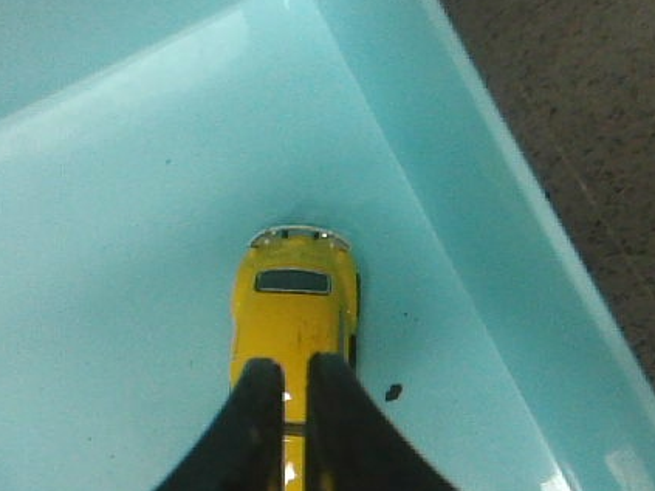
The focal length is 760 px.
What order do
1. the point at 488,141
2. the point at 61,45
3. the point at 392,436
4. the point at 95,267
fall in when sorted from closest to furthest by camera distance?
the point at 392,436 → the point at 488,141 → the point at 61,45 → the point at 95,267

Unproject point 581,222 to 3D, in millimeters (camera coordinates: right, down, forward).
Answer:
(95, -9, 293)

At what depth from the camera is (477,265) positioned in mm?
269

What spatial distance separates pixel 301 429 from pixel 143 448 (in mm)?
195

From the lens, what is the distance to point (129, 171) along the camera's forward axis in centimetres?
29.3

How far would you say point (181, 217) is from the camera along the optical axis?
0.29 meters

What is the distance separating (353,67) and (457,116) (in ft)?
0.29

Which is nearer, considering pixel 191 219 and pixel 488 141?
pixel 488 141

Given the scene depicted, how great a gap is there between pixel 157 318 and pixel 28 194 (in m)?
0.07

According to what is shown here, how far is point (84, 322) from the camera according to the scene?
0.28 metres

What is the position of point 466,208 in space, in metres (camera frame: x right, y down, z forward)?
(0.045, -0.012, 0.250)

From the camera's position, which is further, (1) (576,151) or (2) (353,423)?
(1) (576,151)

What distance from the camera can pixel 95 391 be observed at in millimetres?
282

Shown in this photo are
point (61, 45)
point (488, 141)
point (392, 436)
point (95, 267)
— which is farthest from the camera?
point (95, 267)

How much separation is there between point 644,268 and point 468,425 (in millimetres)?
88

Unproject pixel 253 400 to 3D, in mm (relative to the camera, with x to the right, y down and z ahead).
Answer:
(-9, 19, 95)

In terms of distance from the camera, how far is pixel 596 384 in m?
0.21

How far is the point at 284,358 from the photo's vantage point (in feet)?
0.80

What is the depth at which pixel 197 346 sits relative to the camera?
0.28 m

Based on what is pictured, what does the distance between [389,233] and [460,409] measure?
0.226 feet

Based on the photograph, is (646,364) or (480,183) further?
(646,364)

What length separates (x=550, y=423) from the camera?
0.892 feet

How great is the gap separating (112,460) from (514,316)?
153 mm
